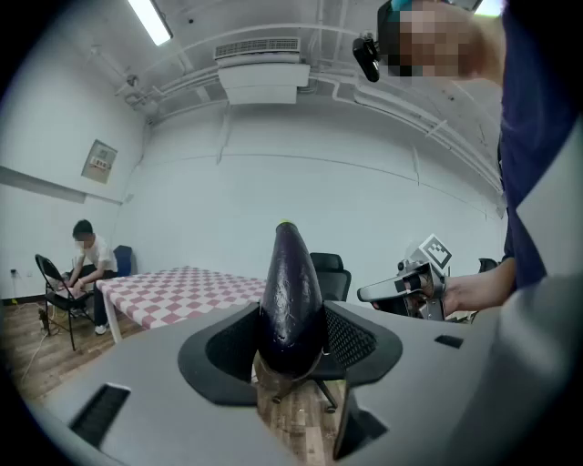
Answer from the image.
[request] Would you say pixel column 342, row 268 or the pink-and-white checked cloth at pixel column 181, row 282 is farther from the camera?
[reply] Pixel column 342, row 268.
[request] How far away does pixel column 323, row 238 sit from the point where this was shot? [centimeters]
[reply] 136.4 centimeters.
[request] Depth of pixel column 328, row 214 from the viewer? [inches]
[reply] 54.4 inches.
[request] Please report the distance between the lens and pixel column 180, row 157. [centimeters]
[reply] 148.5 centimeters.
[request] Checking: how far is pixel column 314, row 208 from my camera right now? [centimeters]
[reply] 138.8 centimeters.
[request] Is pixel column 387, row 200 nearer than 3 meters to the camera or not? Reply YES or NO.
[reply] YES.
